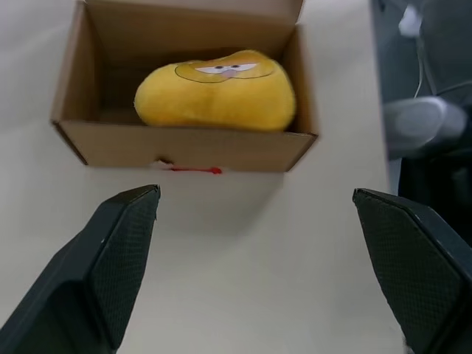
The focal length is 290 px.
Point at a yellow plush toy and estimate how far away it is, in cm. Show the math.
Position in the image: (241, 90)
Edge pixels: (141, 84), (293, 92)
Size in pixels = √((293 − 141)² + (92 − 84)²) = 152 px
Real size ≈ 10.5 cm
Distance from the camera = focal length × real size ÷ size in pixels = 290 × 10.5 ÷ 152 = 20.0 cm
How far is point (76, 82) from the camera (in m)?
0.188
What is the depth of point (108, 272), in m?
0.063
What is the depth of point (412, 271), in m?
0.071
